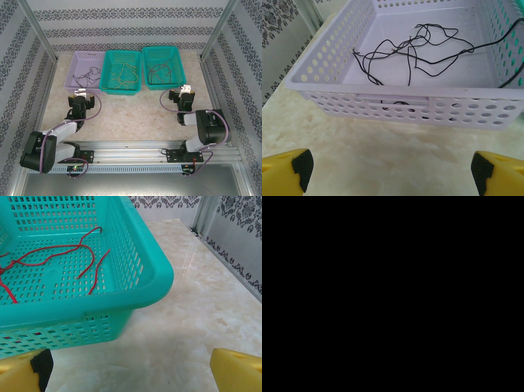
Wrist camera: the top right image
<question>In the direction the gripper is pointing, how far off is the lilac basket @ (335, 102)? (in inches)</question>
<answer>4.0 in</answer>
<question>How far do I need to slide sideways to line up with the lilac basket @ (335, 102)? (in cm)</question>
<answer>6.7 cm left</answer>
